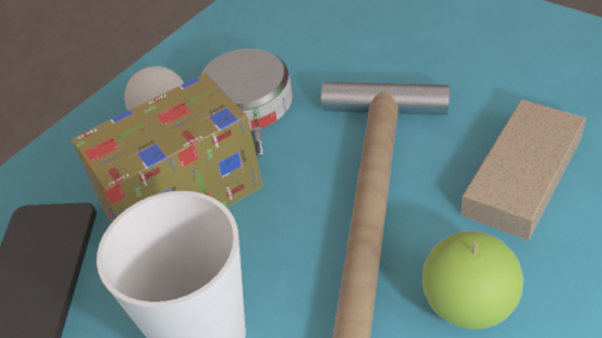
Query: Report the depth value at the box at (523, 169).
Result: 0.582 meters.
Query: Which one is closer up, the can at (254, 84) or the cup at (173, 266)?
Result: The cup.
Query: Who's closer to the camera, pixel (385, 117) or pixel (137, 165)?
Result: Pixel (137, 165).
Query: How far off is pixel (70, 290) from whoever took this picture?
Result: 0.570 meters.
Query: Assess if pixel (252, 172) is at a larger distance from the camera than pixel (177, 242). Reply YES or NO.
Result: YES.
